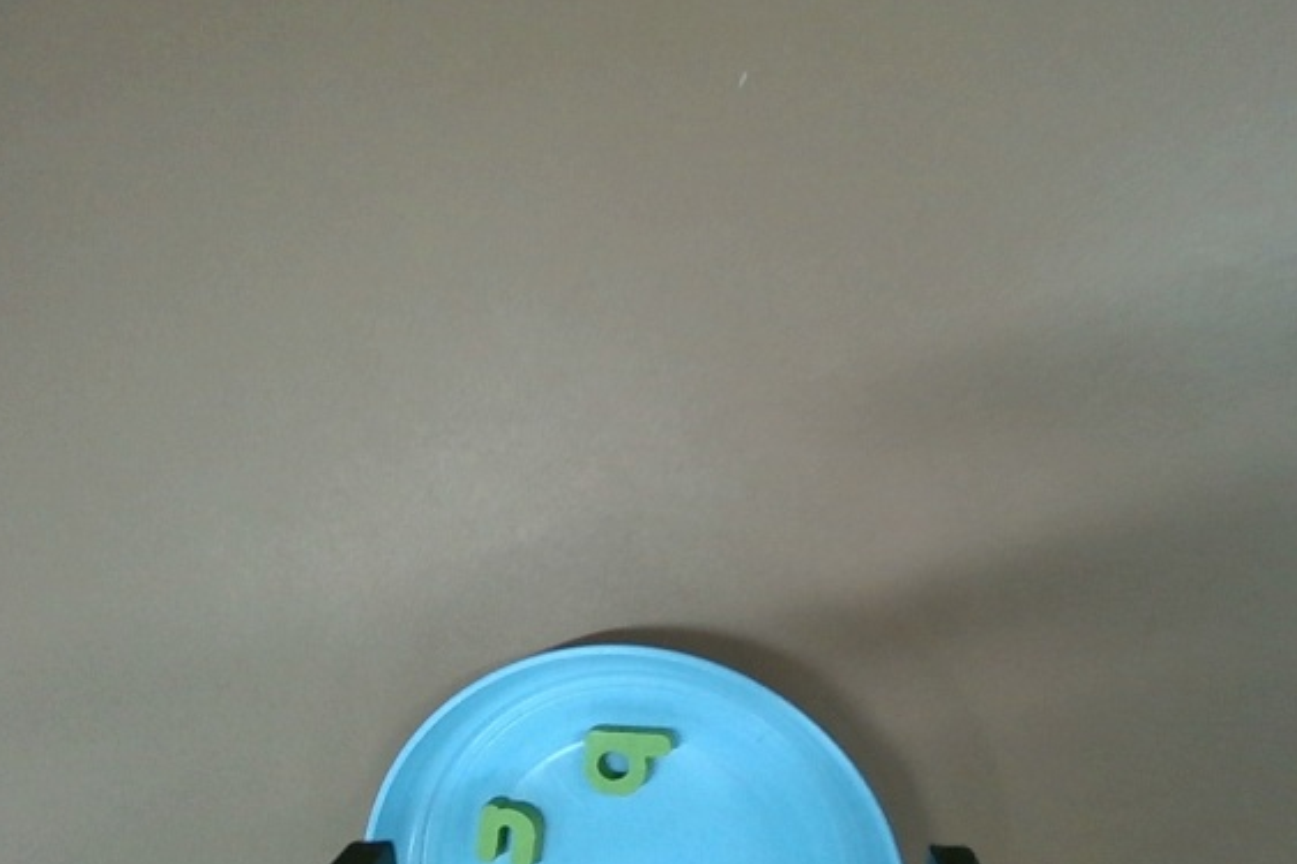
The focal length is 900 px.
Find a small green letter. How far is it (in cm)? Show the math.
Pixel: (620, 754)
Opposite edges: (630, 729), (630, 793)
Span in pixels = 793 − 729 = 64 px
Actual span ≈ 2.5 cm
Depth = focal length × actual span ÷ span in pixels = 900 × 2.5 ÷ 64 = 35.2 cm
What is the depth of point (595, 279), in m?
0.318
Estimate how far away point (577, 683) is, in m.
0.328
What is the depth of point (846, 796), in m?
0.313
